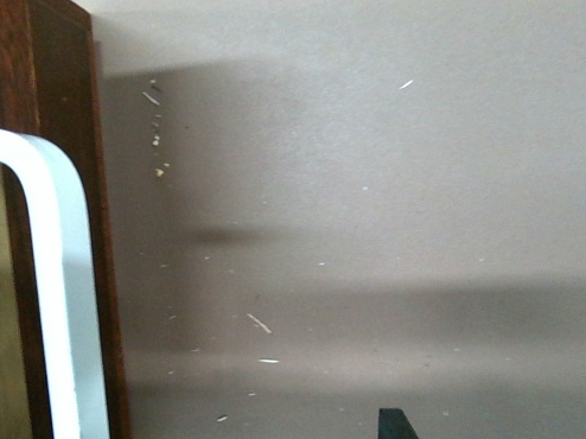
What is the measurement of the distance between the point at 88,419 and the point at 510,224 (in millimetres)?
210

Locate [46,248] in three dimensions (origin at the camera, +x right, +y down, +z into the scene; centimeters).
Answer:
(-5.9, 0.7, 10.7)

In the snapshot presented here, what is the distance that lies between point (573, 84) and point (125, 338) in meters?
0.280

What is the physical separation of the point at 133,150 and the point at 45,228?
0.170 metres

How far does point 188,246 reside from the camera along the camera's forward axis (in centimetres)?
26.7

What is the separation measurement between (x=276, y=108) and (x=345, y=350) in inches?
5.46

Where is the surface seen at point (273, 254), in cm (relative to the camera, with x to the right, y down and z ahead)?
(-1.1, 2.0, 25.8)

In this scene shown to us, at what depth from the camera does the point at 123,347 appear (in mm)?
277

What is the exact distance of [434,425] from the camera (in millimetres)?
249

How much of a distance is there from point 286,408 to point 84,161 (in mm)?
181

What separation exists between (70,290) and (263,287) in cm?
15.8

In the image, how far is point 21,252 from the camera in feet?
0.466

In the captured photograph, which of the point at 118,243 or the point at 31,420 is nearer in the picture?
the point at 31,420

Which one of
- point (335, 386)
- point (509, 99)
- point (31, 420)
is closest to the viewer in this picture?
point (31, 420)

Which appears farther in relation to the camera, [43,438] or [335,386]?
[335,386]

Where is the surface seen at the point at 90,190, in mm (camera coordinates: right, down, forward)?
(-114, -16, 255)

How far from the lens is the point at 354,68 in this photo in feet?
0.804

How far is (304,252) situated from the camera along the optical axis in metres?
0.255

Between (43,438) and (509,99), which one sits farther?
(509,99)

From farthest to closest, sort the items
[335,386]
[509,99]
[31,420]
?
[335,386], [509,99], [31,420]

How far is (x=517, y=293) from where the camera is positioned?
0.238m

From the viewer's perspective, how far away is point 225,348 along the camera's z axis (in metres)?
0.266

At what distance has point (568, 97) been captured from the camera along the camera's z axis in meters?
0.229
